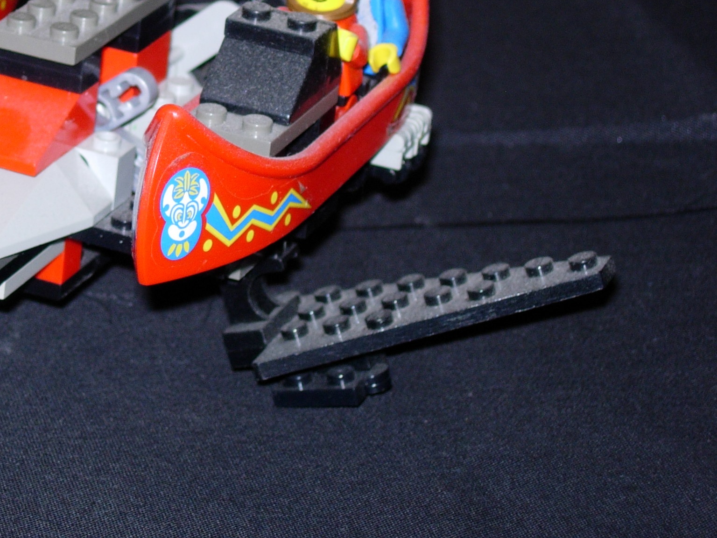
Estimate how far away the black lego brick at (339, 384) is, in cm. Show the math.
Opposite edges: (274, 403), (390, 373)
Real span ≈ 2.1 cm
Span in pixels = √((390 - 274)² + (403 - 373)²) = 120 px
Focal length ≈ 3210 px
Depth = focal length · real span / span in pixels = 3210 · 2.1 / 120 = 56.2 cm
